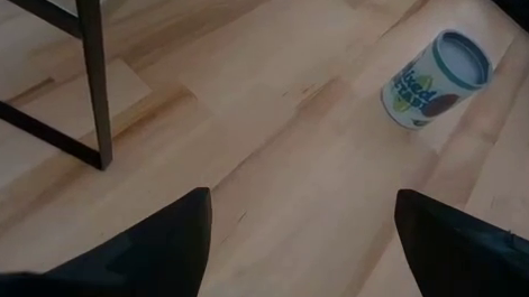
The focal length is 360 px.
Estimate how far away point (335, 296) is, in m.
0.282
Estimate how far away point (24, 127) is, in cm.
25.4
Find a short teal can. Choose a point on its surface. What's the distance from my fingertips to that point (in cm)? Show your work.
Where the fingertips would meet: at (309, 208), depth ≈ 11.0 cm
Short teal can: at (447, 73), depth ≈ 32.0 cm
Forward = object depth − fingertip depth = 32.0 − 11.0 = 21.0 cm
Right of the fingertips ≈ 14.2 cm
Down from the fingertips ≈ -8.2 cm
Straight-line distance = √(forward² + right² + down²) = √(21.0² + 14.2² + (-8.2)²) = 26.6 cm
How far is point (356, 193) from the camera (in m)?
0.329
